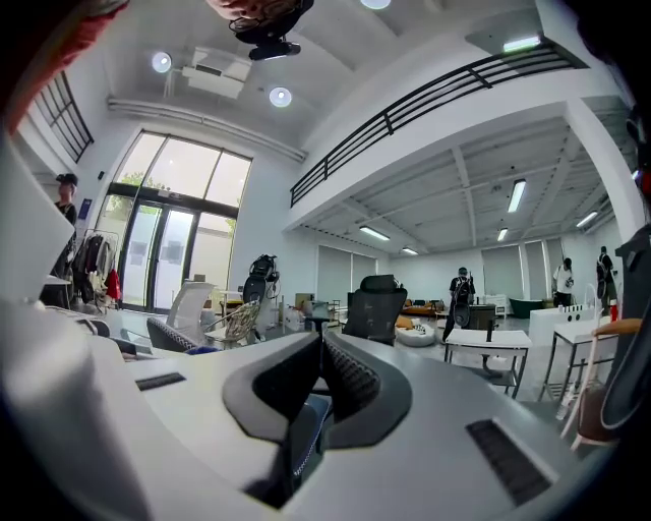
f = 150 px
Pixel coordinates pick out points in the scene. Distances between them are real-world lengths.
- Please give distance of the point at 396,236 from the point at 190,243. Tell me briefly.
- Approximately 18.1 ft.
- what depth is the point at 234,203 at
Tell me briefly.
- Its depth is about 11.3 ft.
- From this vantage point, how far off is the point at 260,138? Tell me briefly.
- That's 11.0 ft.
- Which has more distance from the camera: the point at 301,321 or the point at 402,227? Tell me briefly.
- That's the point at 402,227.
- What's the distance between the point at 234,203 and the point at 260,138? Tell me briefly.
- ~6.3 ft
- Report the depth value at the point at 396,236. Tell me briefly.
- Somewhere near 14.8 ft.
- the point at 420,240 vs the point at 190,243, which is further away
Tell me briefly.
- That would be the point at 420,240.
